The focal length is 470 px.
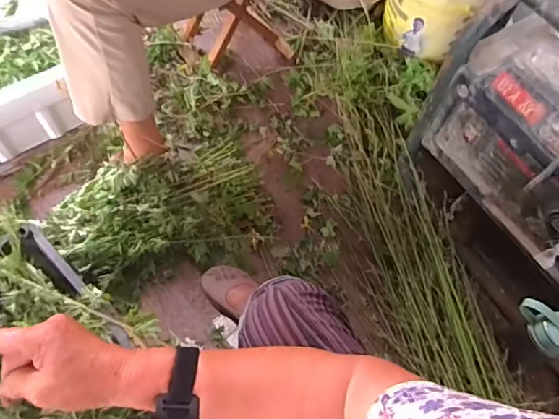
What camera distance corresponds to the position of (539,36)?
748 mm

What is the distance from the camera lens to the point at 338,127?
117.4cm

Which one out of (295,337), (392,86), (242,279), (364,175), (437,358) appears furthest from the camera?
(392,86)

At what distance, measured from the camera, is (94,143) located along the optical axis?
1.145m

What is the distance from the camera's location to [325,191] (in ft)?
3.571

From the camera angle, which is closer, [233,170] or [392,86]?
[233,170]

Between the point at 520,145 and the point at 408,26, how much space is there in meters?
0.613

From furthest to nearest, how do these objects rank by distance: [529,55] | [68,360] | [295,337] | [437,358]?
[437,358] → [529,55] → [295,337] → [68,360]

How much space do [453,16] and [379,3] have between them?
296mm

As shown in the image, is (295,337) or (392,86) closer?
(295,337)

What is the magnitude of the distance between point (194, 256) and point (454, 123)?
1.857 feet

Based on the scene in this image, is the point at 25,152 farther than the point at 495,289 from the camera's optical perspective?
Yes

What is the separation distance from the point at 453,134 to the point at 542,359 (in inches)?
18.08

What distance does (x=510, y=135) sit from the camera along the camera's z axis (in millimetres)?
735

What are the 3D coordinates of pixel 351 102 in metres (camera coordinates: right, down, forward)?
(0.181, -0.268, 1.178)

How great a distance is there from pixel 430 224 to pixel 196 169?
1.674ft

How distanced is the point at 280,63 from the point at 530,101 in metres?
0.738

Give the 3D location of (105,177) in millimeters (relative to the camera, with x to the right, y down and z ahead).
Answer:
(-372, -69, 1003)

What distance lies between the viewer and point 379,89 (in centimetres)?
117.8

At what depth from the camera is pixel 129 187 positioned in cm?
97.9

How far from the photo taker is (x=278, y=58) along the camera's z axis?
1285 millimetres

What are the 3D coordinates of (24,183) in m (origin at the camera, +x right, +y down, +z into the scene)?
(-0.588, -0.059, 1.080)

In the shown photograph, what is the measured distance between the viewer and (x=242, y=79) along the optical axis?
1245 millimetres
